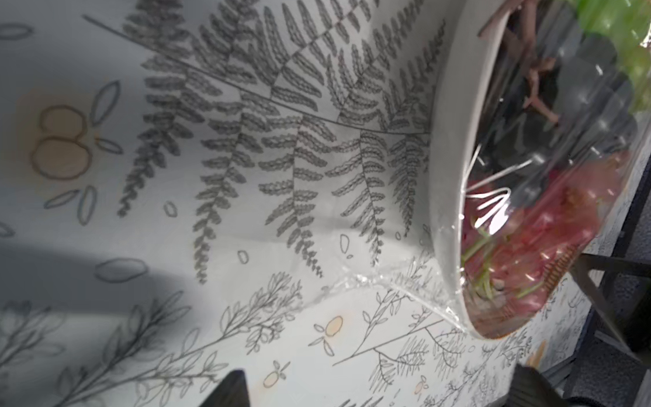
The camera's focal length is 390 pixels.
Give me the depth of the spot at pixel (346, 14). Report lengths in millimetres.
I'd estimate 108 millimetres.

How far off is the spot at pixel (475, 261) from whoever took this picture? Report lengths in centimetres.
13.7 centimetres from the camera.

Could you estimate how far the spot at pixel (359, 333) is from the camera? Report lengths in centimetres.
It's roughly 17.0 centimetres from the lens.

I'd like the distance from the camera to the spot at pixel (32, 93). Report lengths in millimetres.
Roughly 74 millimetres from the viewpoint.

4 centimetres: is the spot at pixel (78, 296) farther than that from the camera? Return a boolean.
True

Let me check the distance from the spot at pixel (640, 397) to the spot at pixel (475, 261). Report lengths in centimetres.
I get 72.2 centimetres.

